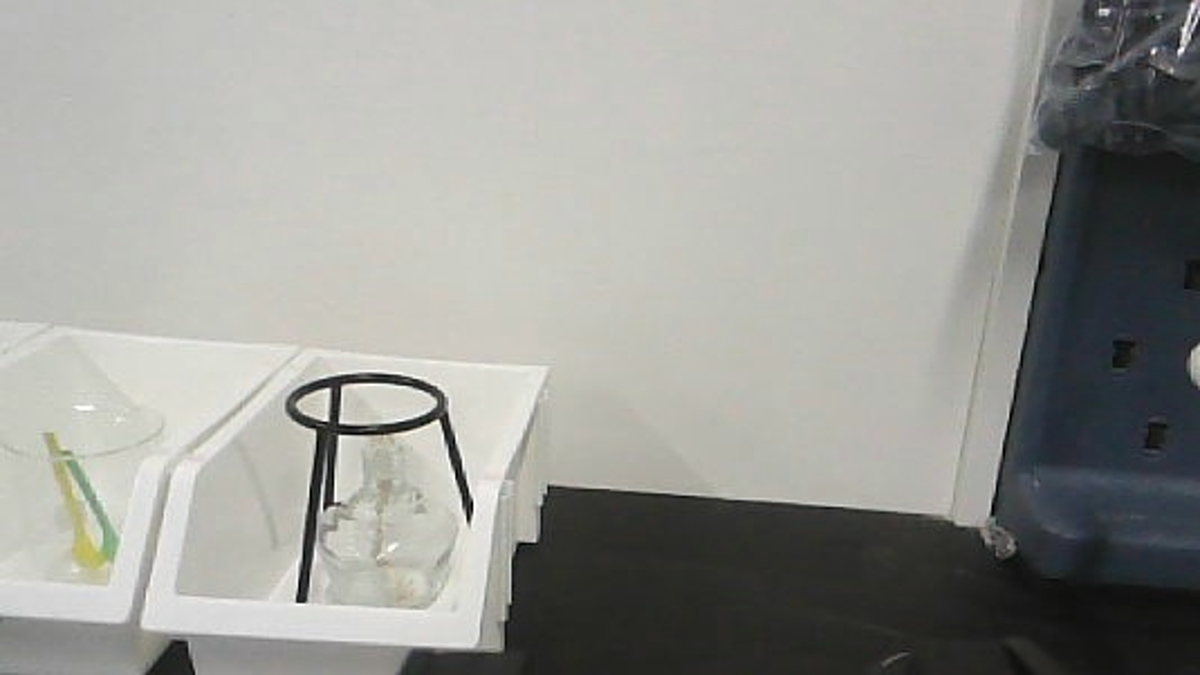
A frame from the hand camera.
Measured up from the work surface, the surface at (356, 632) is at 5.9 cm.
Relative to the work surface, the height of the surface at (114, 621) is 5.5 cm.
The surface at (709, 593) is 0.0 cm above the work surface.
